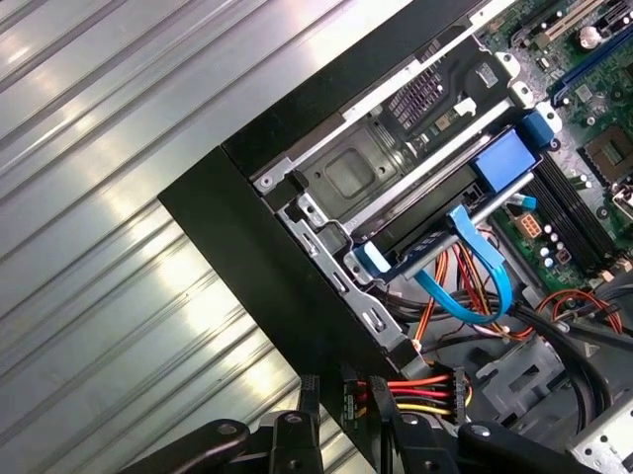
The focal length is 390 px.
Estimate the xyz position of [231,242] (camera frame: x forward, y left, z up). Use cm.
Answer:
(17.0, 3.7, 0.0)

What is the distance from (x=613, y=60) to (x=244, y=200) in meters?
0.38

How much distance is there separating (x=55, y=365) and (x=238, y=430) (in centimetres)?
31.4

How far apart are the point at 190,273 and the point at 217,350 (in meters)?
0.07

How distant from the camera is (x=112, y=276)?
33.8 centimetres

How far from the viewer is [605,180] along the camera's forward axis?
1.118 feet

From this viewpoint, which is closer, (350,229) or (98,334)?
(350,229)

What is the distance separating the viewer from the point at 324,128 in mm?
177

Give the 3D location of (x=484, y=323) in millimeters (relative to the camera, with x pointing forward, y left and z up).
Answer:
(210, -91, -44)

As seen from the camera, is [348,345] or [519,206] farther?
[519,206]

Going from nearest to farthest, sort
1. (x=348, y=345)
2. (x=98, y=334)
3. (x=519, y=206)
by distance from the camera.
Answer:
(x=348, y=345)
(x=519, y=206)
(x=98, y=334)

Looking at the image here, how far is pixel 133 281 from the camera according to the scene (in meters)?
0.34

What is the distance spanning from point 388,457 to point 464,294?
22.2 cm

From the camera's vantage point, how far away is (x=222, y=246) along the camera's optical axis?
0.17 meters

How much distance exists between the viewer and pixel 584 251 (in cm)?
33.5

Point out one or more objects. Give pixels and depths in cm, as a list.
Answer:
- disk (431, 210): 19.6 cm

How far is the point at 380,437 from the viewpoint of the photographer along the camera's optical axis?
0.11 meters

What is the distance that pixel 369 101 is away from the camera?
18.0cm
